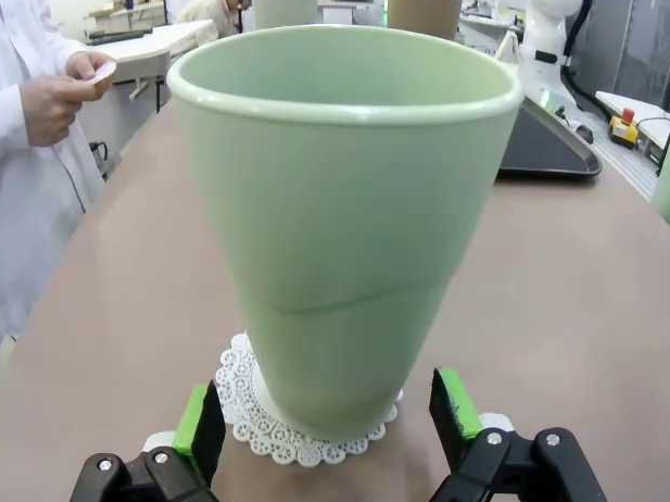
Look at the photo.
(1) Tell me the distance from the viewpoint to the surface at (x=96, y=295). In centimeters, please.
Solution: 23 cm
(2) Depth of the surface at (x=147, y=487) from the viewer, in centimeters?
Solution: 8 cm
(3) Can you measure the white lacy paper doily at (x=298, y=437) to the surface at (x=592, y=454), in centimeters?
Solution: 15 cm
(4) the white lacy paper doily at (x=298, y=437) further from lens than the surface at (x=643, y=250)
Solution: No
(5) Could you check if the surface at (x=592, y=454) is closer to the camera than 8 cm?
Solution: No
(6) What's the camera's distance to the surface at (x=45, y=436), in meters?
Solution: 0.15 m
